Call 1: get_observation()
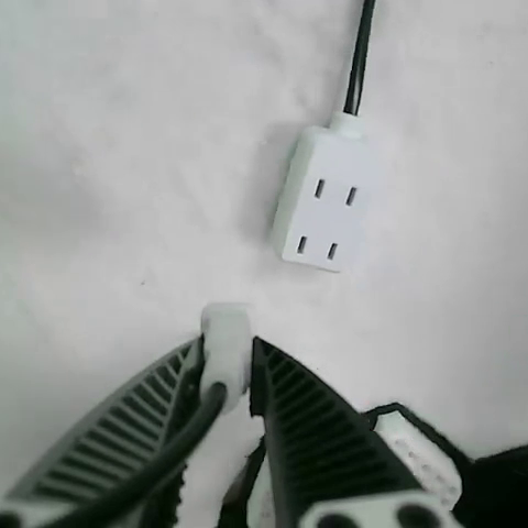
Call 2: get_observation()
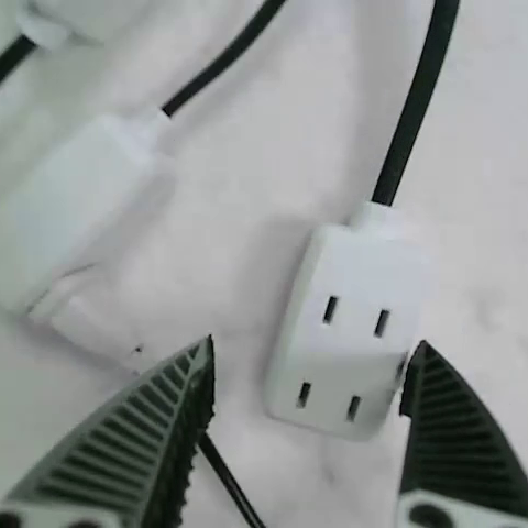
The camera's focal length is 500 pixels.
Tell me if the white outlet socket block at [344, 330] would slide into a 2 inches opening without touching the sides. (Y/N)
Y
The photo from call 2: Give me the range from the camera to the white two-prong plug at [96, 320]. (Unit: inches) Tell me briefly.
About 4.7 inches.
